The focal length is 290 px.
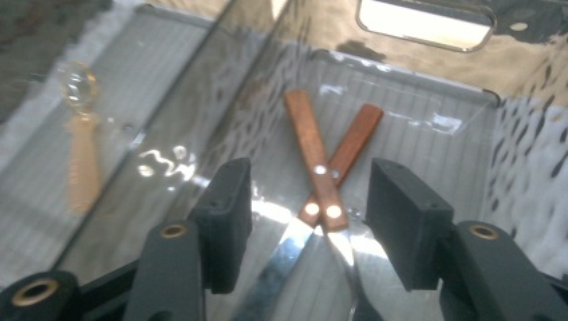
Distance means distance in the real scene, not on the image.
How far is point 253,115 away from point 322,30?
4.42 inches

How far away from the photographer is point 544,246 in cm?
12.1

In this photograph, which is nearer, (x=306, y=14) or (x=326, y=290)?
(x=326, y=290)

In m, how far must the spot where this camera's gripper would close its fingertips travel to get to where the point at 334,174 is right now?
0.08

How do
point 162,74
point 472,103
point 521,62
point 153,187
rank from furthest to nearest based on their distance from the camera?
1. point 162,74
2. point 472,103
3. point 521,62
4. point 153,187

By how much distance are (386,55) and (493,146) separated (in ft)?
0.33

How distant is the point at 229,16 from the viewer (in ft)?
0.56

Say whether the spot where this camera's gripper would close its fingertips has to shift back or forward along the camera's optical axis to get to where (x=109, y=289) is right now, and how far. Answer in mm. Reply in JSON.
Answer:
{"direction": "back", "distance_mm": 51}

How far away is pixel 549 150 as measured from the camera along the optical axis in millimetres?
137

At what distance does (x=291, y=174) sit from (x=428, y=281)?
0.14 meters

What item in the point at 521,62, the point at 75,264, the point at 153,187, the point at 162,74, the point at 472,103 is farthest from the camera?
the point at 162,74

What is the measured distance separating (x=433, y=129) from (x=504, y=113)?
0.149 feet

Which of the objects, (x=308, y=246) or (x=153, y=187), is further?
(x=308, y=246)

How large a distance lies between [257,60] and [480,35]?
143 millimetres

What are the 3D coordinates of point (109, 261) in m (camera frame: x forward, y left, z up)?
(0.143, 0.086, -0.050)

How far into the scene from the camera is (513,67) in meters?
0.19

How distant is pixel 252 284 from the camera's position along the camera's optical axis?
175 mm

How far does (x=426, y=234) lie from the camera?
70 millimetres

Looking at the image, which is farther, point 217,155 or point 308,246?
point 308,246

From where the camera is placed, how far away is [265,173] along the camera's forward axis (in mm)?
206

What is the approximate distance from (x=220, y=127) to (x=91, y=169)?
135 mm

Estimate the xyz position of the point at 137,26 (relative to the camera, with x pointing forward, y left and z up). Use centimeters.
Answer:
(27.7, 14.0, 12.9)

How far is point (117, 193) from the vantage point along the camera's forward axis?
0.13 meters

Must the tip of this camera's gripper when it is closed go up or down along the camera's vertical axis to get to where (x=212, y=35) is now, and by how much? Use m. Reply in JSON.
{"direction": "up", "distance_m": 0.077}

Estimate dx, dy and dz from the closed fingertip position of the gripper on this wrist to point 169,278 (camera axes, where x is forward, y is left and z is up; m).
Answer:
(-0.060, 0.030, -0.015)

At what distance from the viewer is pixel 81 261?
125mm

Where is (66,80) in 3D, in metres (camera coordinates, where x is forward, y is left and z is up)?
(0.247, 0.186, 0.068)
